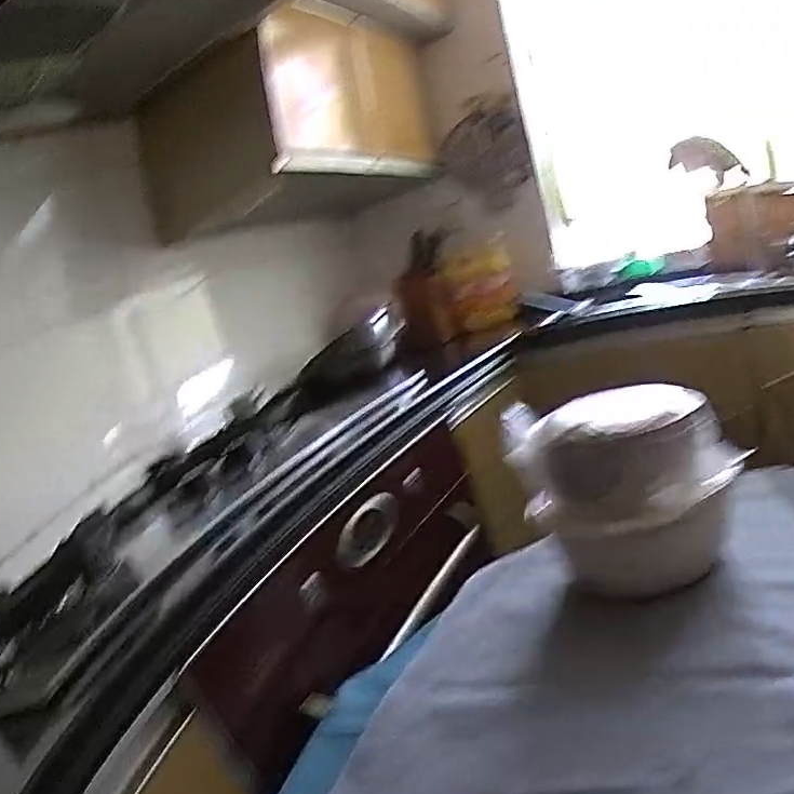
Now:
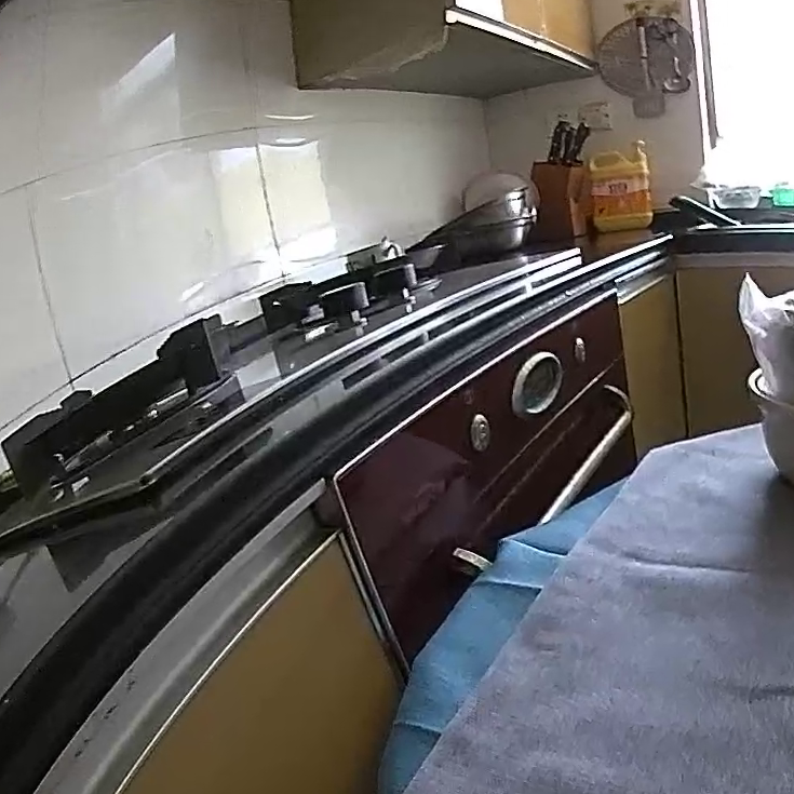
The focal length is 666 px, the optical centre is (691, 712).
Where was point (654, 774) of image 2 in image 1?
out of view
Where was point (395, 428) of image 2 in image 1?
[230, 612]
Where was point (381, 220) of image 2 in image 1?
[264, 356]
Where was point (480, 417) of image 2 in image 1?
[313, 577]
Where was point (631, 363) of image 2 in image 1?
[480, 474]
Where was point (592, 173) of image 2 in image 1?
[450, 278]
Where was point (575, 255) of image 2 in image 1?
[419, 379]
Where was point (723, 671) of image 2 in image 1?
[490, 786]
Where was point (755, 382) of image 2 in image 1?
[531, 507]
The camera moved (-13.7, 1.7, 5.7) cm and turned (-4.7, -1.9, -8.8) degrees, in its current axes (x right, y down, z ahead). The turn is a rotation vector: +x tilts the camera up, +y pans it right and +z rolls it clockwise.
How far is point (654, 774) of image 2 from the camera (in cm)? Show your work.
Same point in image 1: out of view, so can't triangulate
Estimated depth ≈ 31.6 cm
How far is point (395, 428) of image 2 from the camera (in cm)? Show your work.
Same point in image 1: (230, 612)
Lens distortion: too large to triangulate
Estimated depth ≈ 36.1 cm
